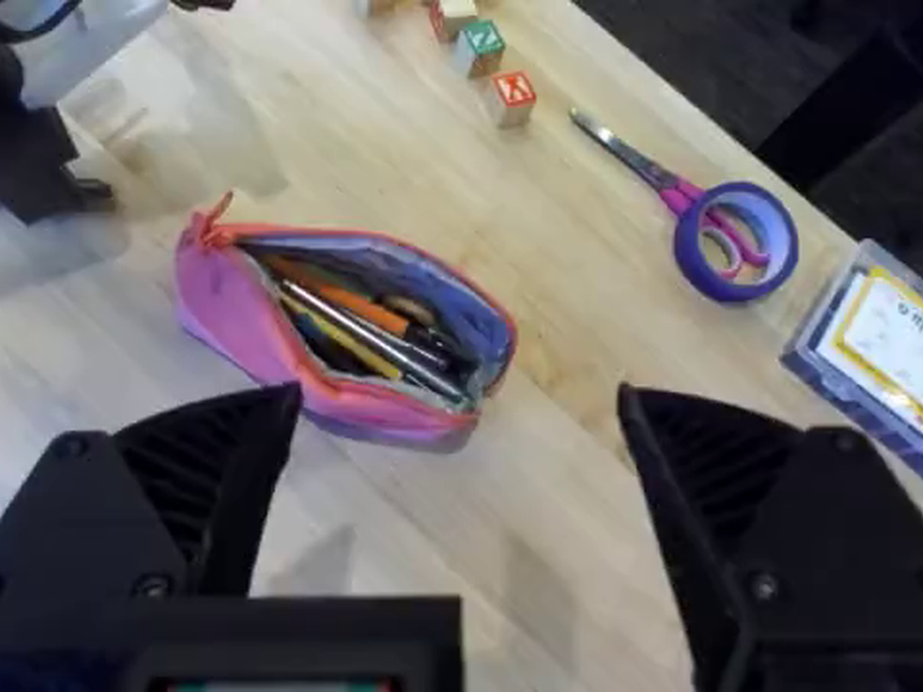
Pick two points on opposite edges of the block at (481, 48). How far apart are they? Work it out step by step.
Real size: about 4.2 cm
Opposite edges: (454, 48), (504, 48)
Size in the image = 504 - 454 = 50 px
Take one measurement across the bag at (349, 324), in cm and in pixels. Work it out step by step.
Real size: about 21.2 cm
Opposite edges: (185, 229), (481, 400)
Size in the image = sqrt((481 - 185)^2 + (400 - 229)^2) = 342 px
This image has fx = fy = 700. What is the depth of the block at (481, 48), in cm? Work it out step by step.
Distance = focal length * real size / size in the image = 700 * 4.2 / 50 = 58.8 cm
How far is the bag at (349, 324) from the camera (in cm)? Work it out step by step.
Distance = focal length * real size / size in the image = 700 * 21.2 / 342 = 43.4 cm
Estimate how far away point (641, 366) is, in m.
0.54
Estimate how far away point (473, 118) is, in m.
0.59
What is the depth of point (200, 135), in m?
0.53
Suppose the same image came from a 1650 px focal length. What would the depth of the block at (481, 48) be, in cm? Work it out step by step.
Distance = focal length * real size / size in the image = 1650 * 4.2 / 50 = 138.6 cm
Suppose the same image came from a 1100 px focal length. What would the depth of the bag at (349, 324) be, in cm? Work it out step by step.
Distance = focal length * real size / size in the image = 1100 * 21.2 / 342 = 68.2 cm
